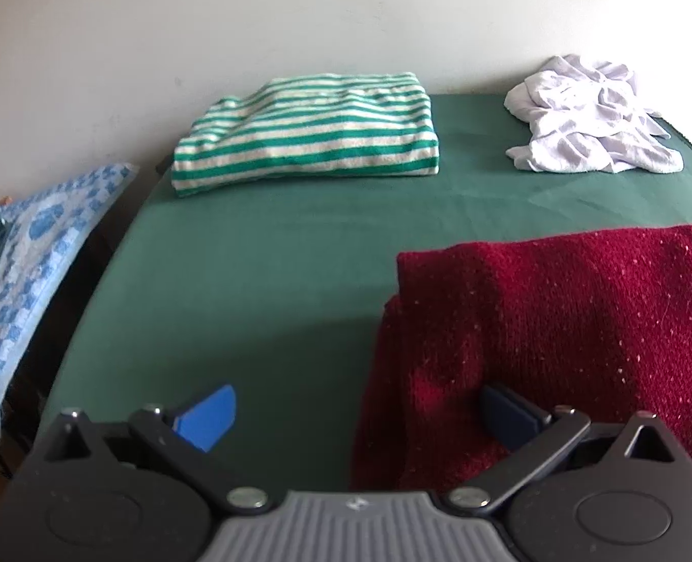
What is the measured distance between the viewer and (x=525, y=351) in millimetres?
123

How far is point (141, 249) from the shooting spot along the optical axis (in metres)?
0.314

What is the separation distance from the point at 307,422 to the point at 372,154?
237 mm

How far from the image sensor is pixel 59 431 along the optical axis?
67 millimetres

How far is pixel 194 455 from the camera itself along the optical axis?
0.231 feet

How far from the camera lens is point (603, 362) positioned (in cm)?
11.2

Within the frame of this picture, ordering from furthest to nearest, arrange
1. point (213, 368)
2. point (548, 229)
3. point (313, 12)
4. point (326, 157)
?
point (313, 12), point (326, 157), point (548, 229), point (213, 368)

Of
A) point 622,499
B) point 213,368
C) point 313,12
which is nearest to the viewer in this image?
point 622,499

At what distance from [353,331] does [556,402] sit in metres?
0.136

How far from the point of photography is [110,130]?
20.11 inches

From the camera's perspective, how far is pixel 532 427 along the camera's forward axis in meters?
0.086

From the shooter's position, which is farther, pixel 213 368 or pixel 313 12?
pixel 313 12

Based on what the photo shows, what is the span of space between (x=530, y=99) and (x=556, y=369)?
41.7 centimetres

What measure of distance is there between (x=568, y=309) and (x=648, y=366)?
4.1cm

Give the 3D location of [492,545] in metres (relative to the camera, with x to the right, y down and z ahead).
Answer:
(0.021, 0.038, 0.042)

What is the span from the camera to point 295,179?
353 millimetres

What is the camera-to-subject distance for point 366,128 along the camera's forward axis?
0.329m

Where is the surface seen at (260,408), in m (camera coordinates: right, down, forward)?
(-0.048, 0.071, 0.199)

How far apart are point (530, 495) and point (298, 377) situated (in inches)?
6.70

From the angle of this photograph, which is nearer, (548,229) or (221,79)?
(548,229)

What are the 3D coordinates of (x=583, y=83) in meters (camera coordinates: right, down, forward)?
(0.335, -0.287, 0.407)

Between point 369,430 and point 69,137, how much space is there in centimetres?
69.4

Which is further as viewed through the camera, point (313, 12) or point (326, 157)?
point (313, 12)
